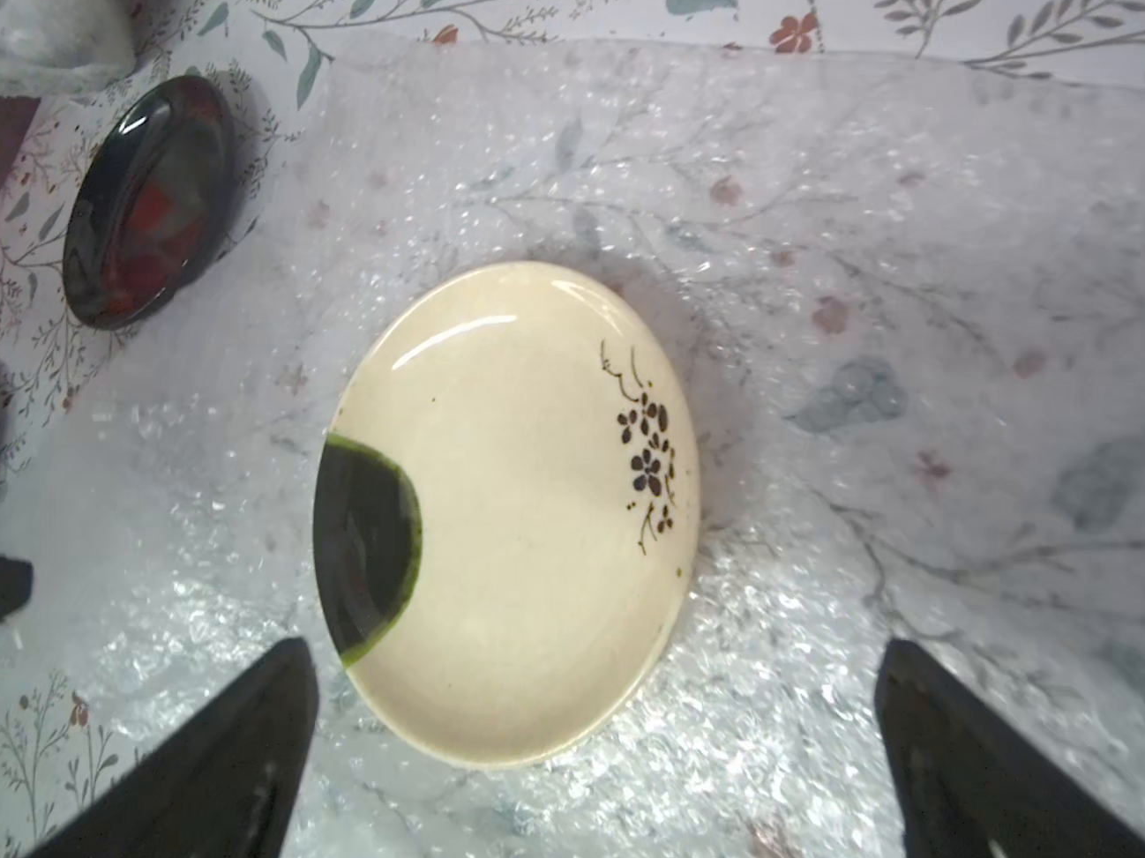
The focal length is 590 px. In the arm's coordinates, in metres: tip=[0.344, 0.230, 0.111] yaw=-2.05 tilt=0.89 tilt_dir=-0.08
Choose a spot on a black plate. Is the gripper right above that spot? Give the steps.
Black plate: at (153, 201)
Spot straight below the gripper: (738, 626)
Offset right in the image ~ -0.330 m
Offset up in the image ~ 0.203 m
Image right, in the arm's axes = (cos(yaw), sin(yaw)) = (cos(-2.05), sin(-2.05)) = (-0.461, -0.887)
Image up, in the arm's axes = (-sin(yaw), cos(yaw)) = (0.887, -0.461)
Move = offset right * image right + offset up * image up = -0.330 * (-0.461, -0.887) + 0.203 * (0.887, -0.461) = (0.332, 0.199) m
Target = tip + move = (0.344, 0.230) + (0.332, 0.199) = (0.676, 0.429) m
Distance to move = sqrt(0.332**2 + 0.199**2) = 0.387 m
Lined up (within 0.02 m)? 0.387 >= 0.02, so no
